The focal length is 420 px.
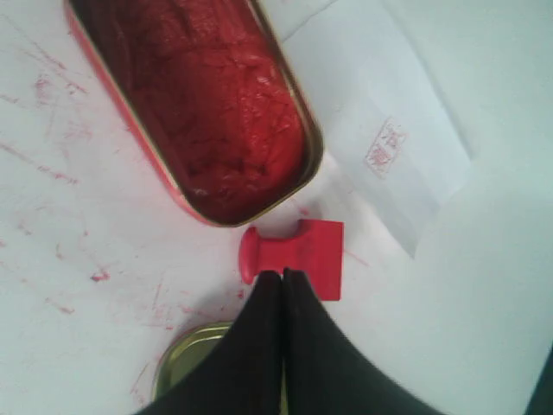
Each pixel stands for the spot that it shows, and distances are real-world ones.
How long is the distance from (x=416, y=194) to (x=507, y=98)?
13.1cm

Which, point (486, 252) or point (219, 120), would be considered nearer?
point (219, 120)

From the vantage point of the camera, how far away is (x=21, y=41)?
0.568 feet

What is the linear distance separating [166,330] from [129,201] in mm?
62

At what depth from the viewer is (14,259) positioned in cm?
16.9

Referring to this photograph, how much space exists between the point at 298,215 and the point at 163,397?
17.4 centimetres

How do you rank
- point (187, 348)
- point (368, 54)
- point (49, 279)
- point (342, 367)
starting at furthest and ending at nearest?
point (368, 54) → point (187, 348) → point (49, 279) → point (342, 367)

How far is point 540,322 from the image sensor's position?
1.131 ft

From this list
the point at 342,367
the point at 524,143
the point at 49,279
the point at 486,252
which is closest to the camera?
the point at 342,367

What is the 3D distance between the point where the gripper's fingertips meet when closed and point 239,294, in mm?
100

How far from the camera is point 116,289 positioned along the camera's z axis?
7.35 inches

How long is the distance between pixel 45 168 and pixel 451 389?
0.280 m

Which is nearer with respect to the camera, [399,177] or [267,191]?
[267,191]

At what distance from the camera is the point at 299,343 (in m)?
0.080

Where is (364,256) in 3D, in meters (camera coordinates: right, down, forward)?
(0.054, 0.041, 0.257)

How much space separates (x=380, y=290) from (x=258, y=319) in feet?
0.624

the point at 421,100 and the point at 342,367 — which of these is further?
the point at 421,100

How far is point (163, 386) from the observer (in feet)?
0.631

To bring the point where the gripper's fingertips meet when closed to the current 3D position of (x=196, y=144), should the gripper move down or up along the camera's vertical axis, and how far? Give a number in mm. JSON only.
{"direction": "up", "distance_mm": 52}

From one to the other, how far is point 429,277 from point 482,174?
92 mm

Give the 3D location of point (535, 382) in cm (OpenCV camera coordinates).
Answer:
(20.6, 15.4, 33.9)

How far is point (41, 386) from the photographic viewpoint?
172 millimetres

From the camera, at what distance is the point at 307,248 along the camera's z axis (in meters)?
0.217

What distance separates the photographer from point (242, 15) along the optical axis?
0.207 metres

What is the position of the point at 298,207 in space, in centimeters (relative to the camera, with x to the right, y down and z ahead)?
(1.3, 1.0, 23.5)

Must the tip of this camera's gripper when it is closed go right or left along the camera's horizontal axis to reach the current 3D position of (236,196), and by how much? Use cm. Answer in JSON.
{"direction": "left", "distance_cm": 2.1}

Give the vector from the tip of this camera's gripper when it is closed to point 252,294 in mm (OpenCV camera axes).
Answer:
(-7, -7, -20)
